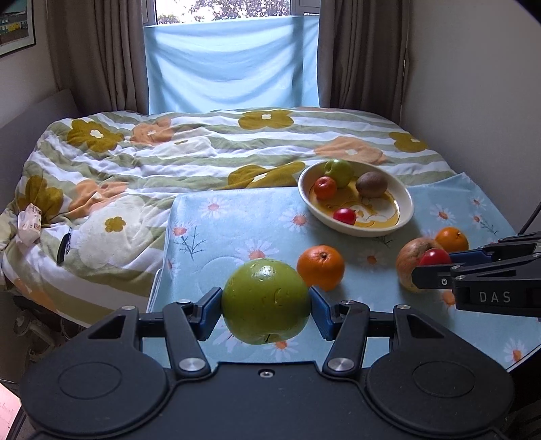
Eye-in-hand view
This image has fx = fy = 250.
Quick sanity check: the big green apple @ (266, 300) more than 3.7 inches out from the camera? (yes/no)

yes

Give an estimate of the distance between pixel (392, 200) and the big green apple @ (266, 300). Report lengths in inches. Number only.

14.9

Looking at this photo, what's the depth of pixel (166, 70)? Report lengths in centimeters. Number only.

126.8

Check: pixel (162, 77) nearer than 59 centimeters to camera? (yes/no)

no

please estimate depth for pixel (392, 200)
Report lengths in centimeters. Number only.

40.9

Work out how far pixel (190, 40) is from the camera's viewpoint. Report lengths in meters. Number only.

1.155

